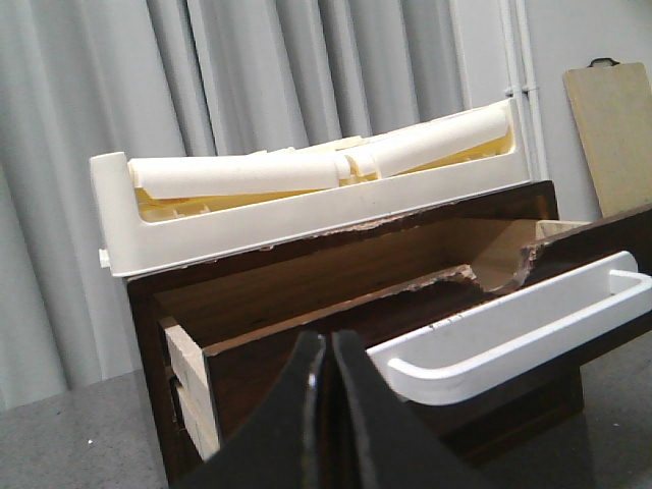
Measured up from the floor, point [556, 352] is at 16 cm.
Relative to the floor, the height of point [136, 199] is 26 cm.
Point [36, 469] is 0 cm above the floor.
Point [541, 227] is 17 cm above the floor.
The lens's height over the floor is 27 cm.
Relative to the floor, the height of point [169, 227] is 24 cm.
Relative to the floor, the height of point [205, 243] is 23 cm.
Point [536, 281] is 18 cm above the floor.
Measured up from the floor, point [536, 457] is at 0 cm.
